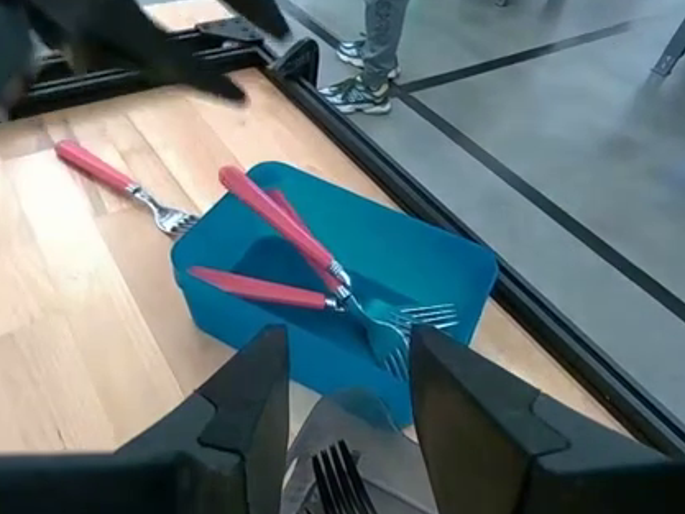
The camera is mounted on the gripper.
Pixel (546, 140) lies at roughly 2.3 m from the camera.
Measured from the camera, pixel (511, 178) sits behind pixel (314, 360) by 1.7 m.
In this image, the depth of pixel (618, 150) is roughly 2.3 m.
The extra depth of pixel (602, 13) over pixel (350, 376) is 3.0 m.
